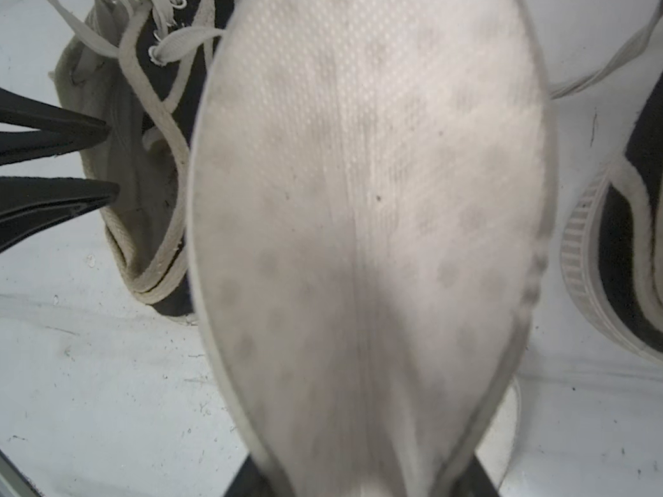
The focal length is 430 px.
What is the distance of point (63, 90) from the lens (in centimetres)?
21.4

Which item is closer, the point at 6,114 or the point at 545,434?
the point at 6,114

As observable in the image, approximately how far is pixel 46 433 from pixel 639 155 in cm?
42.0

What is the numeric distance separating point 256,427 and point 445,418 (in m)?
0.030

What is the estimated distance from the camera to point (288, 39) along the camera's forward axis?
0.068m

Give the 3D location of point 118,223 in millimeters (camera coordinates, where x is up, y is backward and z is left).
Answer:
(12, -219, 104)

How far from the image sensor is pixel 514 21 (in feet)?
0.211

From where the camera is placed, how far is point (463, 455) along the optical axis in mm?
70

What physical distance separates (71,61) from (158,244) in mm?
94

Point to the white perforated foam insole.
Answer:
(368, 152)

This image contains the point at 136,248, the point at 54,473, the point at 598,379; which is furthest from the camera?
the point at 54,473

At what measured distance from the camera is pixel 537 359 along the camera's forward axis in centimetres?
20.2

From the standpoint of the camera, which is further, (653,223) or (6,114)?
(6,114)

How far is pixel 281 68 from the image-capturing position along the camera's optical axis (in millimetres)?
69

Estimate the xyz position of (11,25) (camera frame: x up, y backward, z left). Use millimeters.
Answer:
(178, -364, 270)

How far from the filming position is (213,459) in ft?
0.945

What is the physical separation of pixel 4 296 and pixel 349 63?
1.364ft

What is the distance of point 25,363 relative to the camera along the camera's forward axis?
14.49 inches
